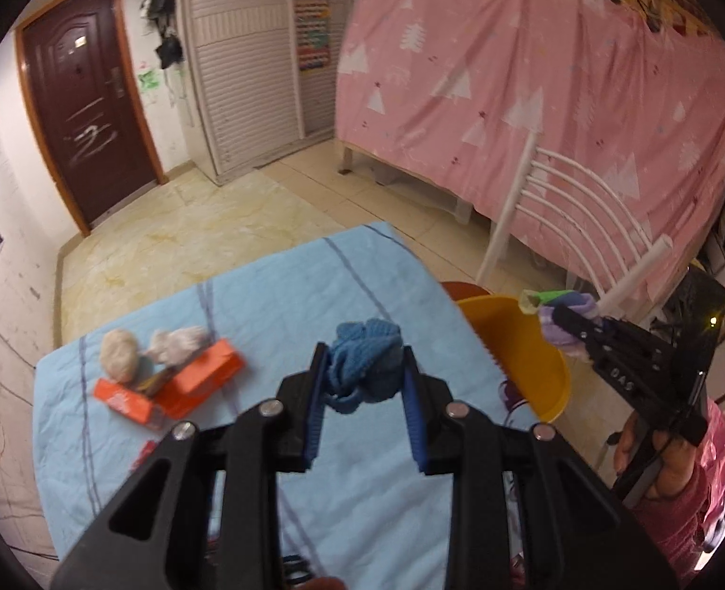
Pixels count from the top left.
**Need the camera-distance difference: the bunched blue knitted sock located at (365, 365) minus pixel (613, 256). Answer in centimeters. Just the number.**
-77.8

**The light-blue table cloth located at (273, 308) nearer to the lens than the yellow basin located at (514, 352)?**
yes

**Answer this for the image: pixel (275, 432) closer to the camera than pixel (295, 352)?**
yes

